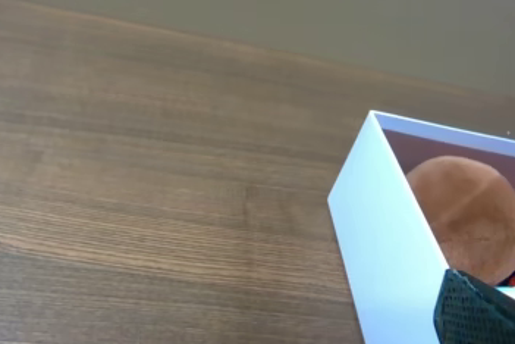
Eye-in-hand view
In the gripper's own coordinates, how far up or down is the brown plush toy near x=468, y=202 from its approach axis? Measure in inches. down by 4.4 in
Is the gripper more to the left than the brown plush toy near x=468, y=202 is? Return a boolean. true
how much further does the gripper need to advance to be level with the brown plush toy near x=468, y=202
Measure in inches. 7.5 in
